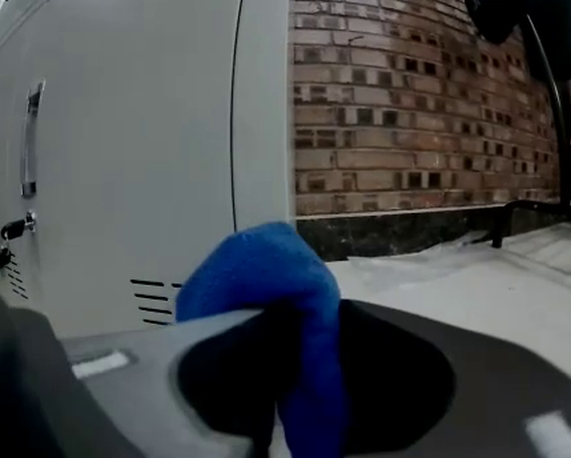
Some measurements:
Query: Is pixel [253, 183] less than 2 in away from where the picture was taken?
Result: Nope
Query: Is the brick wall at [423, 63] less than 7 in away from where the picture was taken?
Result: Nope
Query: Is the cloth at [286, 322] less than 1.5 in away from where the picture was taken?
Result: Nope
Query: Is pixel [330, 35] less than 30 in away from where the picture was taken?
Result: Yep
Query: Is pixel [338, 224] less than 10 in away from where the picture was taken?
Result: Nope
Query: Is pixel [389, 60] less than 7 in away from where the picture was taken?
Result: Nope
